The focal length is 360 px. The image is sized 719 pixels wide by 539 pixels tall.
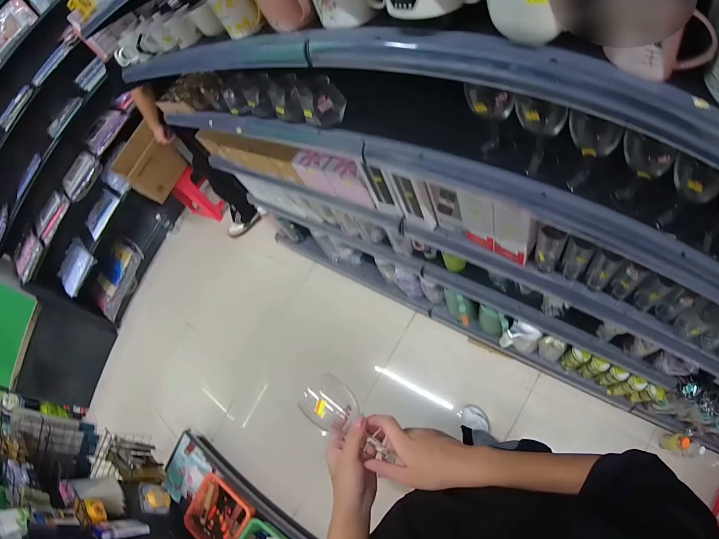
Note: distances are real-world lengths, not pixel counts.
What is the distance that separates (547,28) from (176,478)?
6.525 ft

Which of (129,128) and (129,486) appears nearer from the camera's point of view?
(129,486)

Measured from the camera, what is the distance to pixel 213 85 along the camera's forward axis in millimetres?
862

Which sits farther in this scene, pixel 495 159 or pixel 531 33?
pixel 495 159

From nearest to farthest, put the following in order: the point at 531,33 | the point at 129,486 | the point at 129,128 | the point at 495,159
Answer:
the point at 531,33 < the point at 495,159 < the point at 129,486 < the point at 129,128

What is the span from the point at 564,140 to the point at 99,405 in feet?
9.497

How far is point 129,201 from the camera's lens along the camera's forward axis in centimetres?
211.8

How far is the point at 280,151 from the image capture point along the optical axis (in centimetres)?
94.2

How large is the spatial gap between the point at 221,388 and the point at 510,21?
213.5 centimetres

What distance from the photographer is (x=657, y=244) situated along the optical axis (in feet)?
1.231

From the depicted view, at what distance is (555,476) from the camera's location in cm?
31.6

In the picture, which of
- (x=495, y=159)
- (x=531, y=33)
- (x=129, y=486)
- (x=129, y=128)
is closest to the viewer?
(x=531, y=33)

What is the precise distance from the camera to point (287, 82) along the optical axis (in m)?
0.679

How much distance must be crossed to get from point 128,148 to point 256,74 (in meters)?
1.516

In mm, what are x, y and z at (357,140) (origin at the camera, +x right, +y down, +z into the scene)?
(-6, -237, 633)

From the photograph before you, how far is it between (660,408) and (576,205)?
3.192 ft

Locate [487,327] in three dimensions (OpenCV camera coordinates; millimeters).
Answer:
(461, 210, 1224)

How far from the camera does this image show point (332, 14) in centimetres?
38.3

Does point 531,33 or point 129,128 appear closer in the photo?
point 531,33

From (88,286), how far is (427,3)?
259.5 centimetres

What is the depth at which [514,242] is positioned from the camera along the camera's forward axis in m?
0.668

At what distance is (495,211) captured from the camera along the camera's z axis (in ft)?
2.043

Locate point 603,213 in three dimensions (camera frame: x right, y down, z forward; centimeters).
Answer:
(35.1, -8.4, 42.6)
